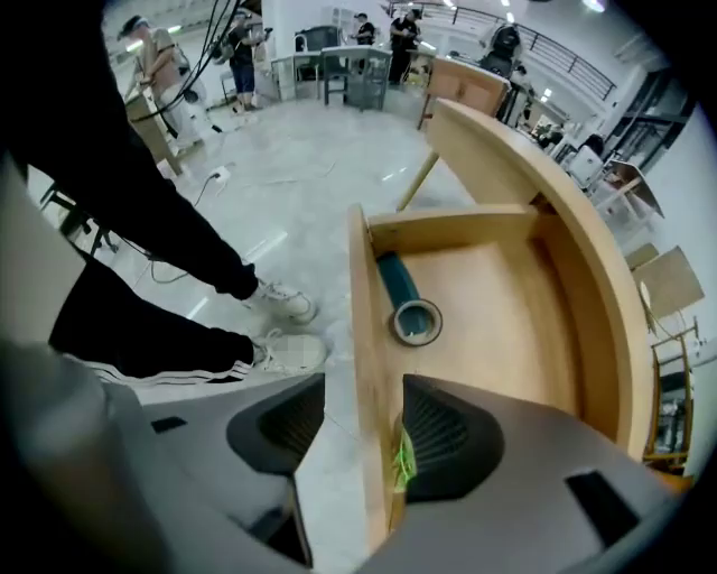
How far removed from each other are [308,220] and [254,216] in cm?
25.0

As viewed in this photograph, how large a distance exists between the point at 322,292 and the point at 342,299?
72 millimetres

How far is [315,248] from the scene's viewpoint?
588 millimetres

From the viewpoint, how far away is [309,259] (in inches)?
22.57

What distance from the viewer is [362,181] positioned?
2.371 feet

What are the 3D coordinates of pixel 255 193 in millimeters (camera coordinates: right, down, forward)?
(-504, -467, 663)

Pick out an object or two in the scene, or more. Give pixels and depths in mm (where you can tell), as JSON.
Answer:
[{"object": "teal roll", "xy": [406, 308], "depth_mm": 194}, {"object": "green leaves", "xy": [402, 461]}]

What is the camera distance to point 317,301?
536 millimetres

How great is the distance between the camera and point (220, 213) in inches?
24.63

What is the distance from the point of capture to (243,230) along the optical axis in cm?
59.8

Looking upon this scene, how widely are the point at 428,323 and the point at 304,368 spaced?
0.415m

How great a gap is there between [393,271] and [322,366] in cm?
40.7

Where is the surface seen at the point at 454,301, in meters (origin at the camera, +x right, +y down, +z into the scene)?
(0.119, 0.012, 0.202)

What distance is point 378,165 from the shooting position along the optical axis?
0.778 metres

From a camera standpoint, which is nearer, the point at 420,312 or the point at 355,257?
the point at 355,257

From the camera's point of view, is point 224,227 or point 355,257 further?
point 224,227

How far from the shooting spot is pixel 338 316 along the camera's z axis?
526 mm

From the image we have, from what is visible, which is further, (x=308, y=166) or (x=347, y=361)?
(x=308, y=166)
